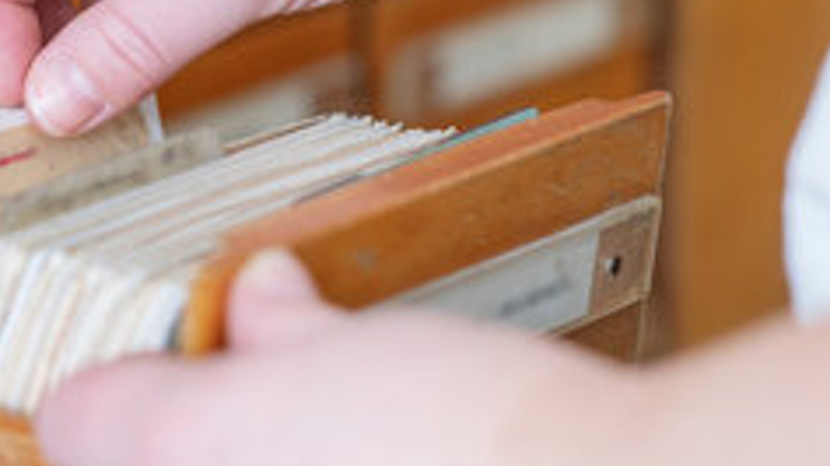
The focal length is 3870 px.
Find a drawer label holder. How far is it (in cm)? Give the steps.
Position in the image: (555, 275)
Endpoints: (393, 303), (656, 243)
Size in pixels = √((656 - 393)² + (303 - 243)²) = 270 px
Actual size ≈ 5.8 cm
Distance = focal length · actual size / size in pixels = 3870 · 5.8 / 270 = 83.1 cm
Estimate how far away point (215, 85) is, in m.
1.395
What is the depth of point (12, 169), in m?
0.849
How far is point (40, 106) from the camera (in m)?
0.860
